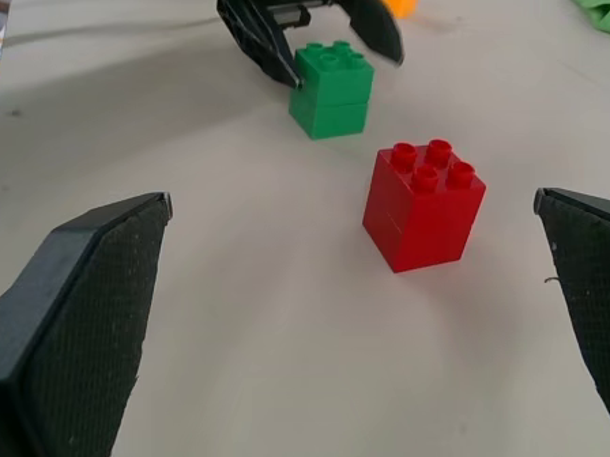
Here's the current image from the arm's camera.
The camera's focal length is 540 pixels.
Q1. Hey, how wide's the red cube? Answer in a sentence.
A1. My estimate is 4 centimeters.

